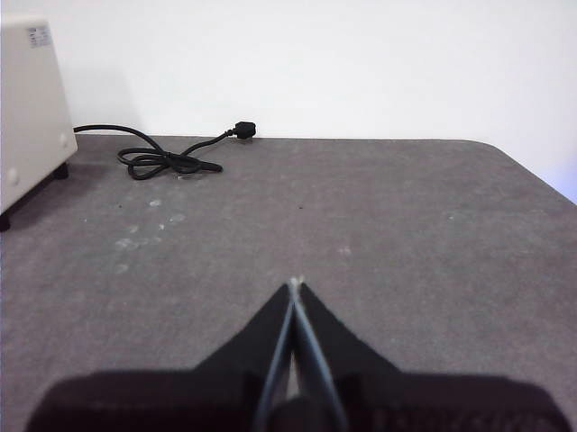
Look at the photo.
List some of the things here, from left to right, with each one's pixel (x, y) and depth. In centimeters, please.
- white appliance: [37, 137], 48.2 cm
- black power cord: [132, 157], 63.8 cm

